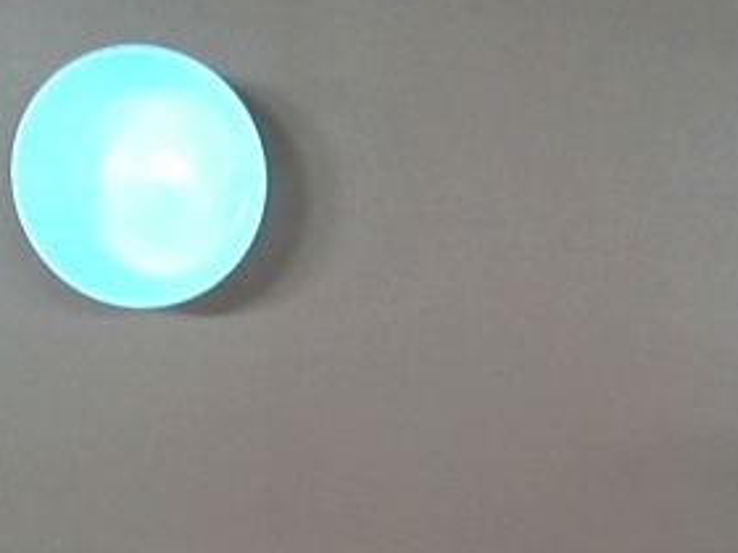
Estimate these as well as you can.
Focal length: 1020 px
Looking through the camera, the spot at (654, 296) is about 51.8 cm away.
A string stretched from the spot at (567, 375) to the spot at (293, 341) would measure 14.3 cm.
The estimated distance from the spot at (654, 296) to the spot at (707, 285) is 2.7 cm.
